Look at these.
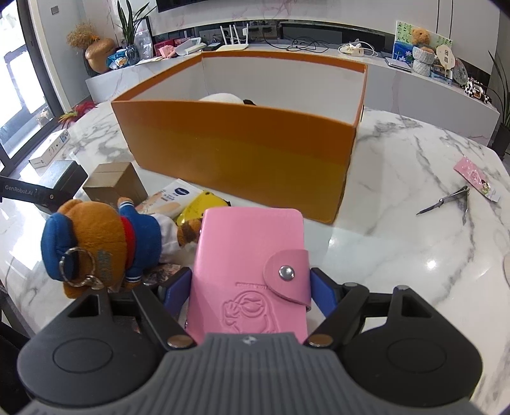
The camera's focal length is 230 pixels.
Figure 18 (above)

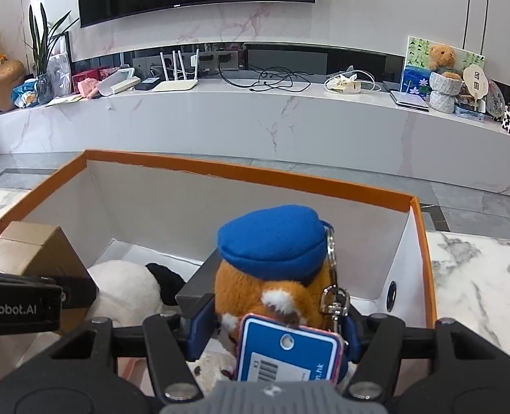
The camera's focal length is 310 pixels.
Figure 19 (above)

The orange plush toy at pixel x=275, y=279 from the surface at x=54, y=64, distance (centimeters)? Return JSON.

{"estimate_cm": 209.1}

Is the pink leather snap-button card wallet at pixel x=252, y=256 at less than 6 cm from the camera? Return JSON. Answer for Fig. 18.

{"estimate": false}

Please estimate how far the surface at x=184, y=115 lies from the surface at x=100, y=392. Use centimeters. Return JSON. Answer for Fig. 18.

{"estimate_cm": 22.7}

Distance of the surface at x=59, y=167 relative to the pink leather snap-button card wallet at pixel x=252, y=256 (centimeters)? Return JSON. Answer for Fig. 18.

{"estimate_cm": 28.0}

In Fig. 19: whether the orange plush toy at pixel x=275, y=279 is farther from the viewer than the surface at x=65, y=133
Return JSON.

{"estimate": false}

